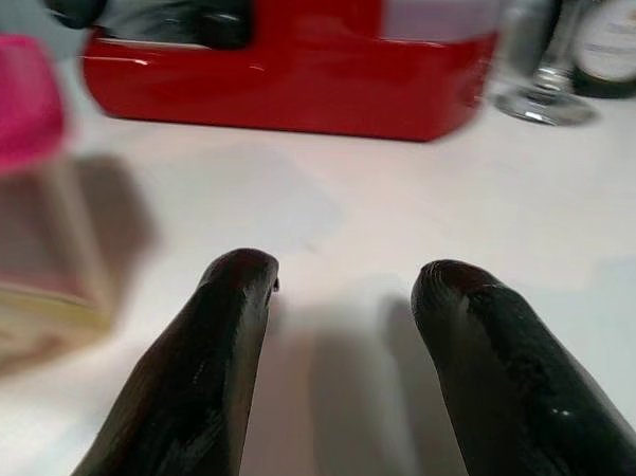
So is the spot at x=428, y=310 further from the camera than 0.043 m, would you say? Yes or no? Yes.
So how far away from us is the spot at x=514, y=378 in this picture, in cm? It's roughly 6.2 cm from the lens.
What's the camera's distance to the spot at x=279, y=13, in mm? Its depth is about 216 mm.
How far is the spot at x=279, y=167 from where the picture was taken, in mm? I'd say 224 mm.
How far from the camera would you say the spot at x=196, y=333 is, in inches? The camera is 2.6 in from the spot at x=196, y=333.
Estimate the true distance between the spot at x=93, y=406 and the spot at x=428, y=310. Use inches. The distance is about 3.5 in.
